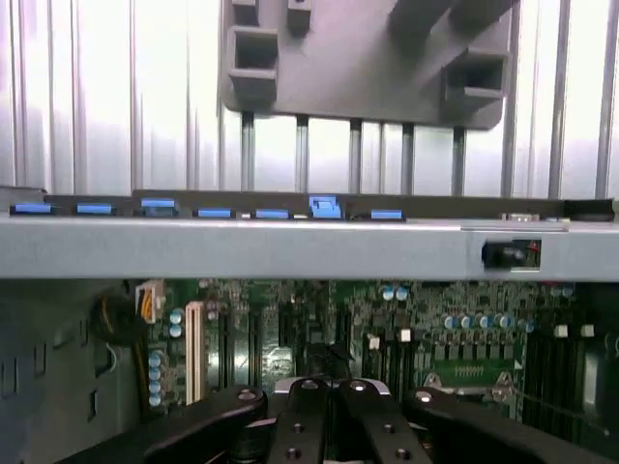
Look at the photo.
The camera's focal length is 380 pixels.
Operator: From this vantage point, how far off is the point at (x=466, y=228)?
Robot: 11.8 cm
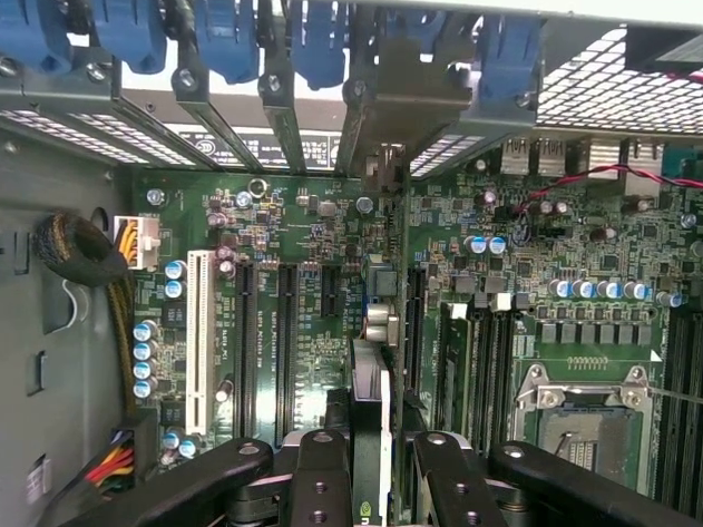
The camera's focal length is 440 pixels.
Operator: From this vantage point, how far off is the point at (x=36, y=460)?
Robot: 15.4 cm
